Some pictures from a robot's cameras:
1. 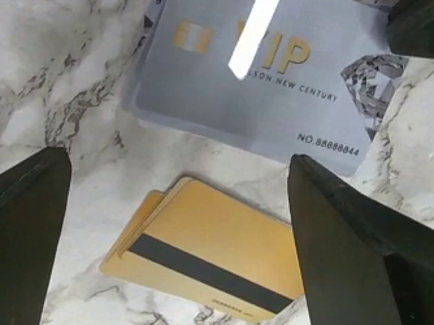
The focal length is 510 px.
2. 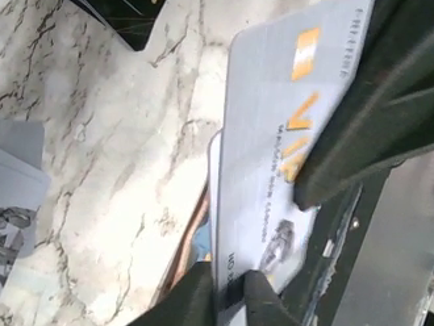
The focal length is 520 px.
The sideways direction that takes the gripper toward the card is right.
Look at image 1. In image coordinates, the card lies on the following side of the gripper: right.
